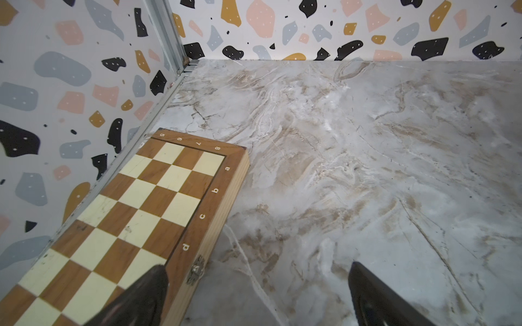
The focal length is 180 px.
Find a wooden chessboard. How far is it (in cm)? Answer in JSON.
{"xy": [155, 218], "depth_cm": 16.1}
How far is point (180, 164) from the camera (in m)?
0.20
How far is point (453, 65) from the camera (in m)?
0.32
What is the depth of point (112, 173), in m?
0.29
